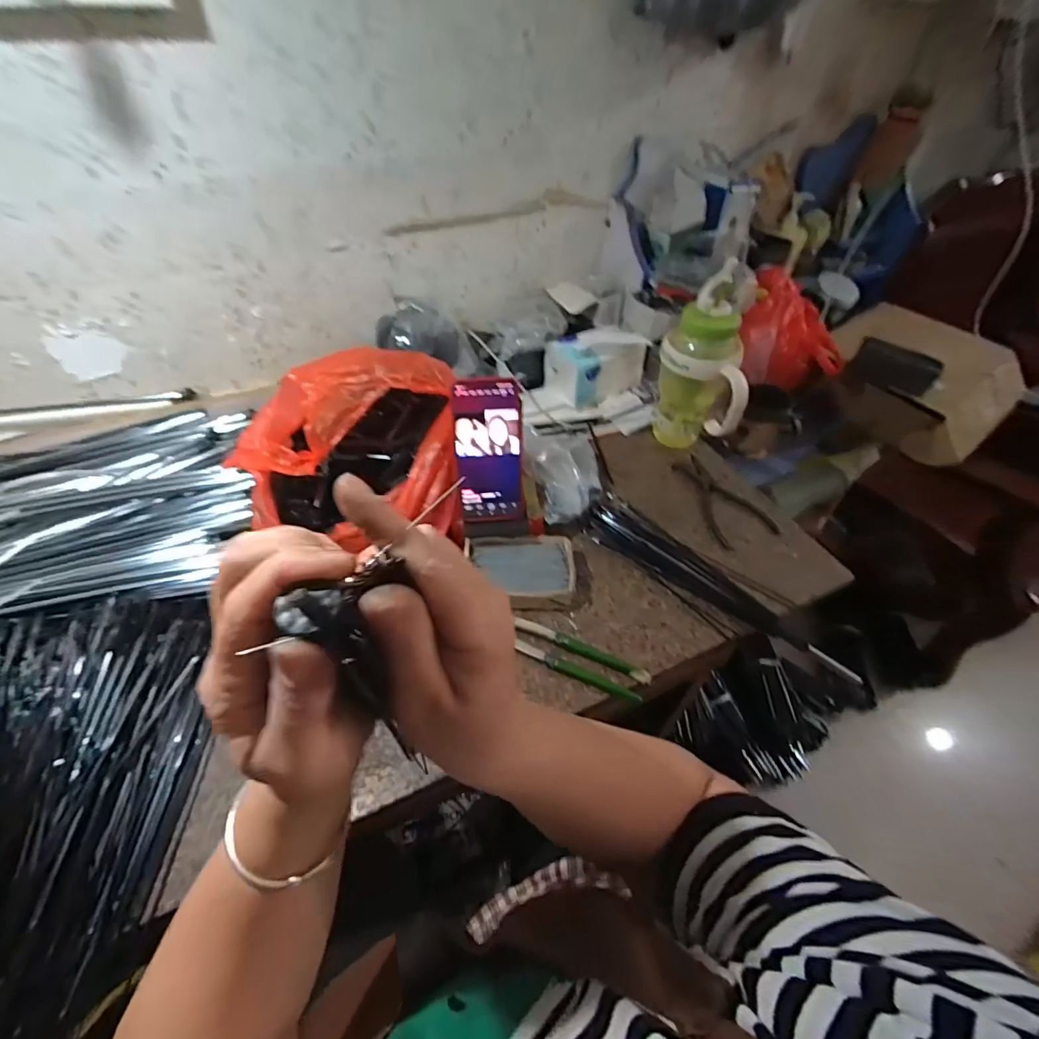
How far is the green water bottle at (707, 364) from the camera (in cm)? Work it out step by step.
Opposite edges: (731, 256), (714, 437)
Actual size across the view ≈ 25.7 cm
Apparent size = √((731 - 714)² + (437 - 256)²) = 182 px
Focal length ≈ 490 px
Depth = focal length · actual size / apparent size = 490 · 25.7 / 182 = 69.2 cm
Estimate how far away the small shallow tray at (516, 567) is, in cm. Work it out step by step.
Opposite edges: (471, 559), (574, 559)
Actual size across the view ≈ 12.6 cm
Apparent size = 574 - 471 = 103 px
Depth = focal length · actual size / apparent size = 490 · 12.6 / 103 = 59.9 cm
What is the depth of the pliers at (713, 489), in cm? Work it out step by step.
Opposite edges: (683, 461), (776, 536)
Actual size across the view ≈ 17.5 cm
Apparent size = √((776 - 683)² + (536 - 461)²) = 119 px
Depth = focal length · actual size / apparent size = 490 · 17.5 / 119 = 72.1 cm
